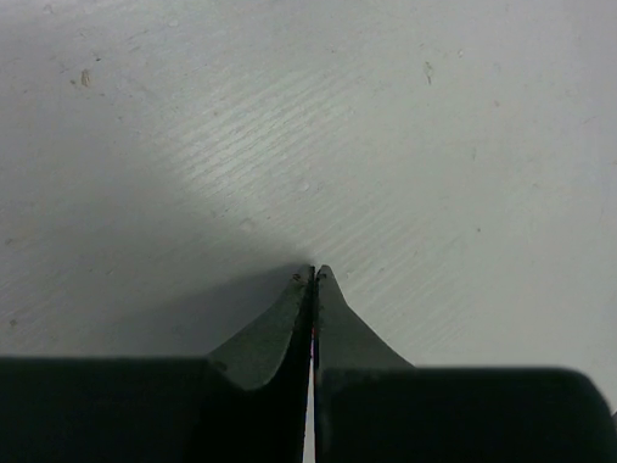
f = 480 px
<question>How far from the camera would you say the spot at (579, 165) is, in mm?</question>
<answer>~203 mm</answer>
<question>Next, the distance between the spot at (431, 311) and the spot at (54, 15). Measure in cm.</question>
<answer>~15.2 cm</answer>
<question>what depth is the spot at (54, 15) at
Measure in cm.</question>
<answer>~10.1 cm</answer>
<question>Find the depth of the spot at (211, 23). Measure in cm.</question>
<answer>~11.6 cm</answer>
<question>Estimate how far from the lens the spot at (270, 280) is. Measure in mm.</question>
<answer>~145 mm</answer>
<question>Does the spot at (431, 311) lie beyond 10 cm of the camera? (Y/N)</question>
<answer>Y</answer>
